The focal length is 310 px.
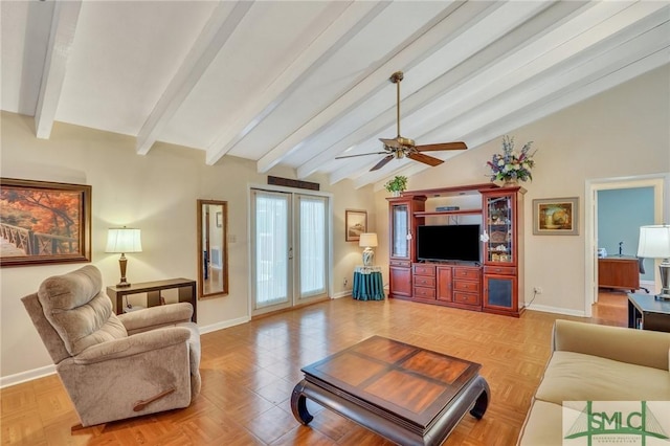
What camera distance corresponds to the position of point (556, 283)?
5.14 meters

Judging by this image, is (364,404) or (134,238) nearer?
(364,404)

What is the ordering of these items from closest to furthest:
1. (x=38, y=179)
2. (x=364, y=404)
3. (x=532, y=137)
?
(x=364, y=404), (x=38, y=179), (x=532, y=137)

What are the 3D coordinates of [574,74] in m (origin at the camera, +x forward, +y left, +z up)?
(4.15, -3.18, 1.97)

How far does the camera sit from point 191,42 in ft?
8.40

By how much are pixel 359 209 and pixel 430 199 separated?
151cm

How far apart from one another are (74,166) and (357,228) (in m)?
4.85

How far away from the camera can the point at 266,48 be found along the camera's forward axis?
8.93ft

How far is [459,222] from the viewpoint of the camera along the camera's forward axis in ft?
19.6

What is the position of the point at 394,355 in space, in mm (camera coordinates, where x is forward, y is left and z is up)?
(2432, -461, -1031)

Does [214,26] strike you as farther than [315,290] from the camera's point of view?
No

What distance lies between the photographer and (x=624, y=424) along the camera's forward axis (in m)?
1.46

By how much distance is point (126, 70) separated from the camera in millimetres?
2760

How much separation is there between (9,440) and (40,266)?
1.56 meters

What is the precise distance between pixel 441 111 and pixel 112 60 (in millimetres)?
3808

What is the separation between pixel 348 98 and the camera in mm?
3539

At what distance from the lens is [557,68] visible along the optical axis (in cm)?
392

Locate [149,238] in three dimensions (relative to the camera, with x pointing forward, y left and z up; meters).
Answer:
(3.79, 2.25, -0.18)

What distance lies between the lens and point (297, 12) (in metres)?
2.41

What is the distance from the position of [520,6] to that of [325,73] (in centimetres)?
180

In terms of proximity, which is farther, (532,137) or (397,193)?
(397,193)

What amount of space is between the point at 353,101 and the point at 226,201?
2.33 meters

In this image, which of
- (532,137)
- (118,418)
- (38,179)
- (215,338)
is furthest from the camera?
(532,137)
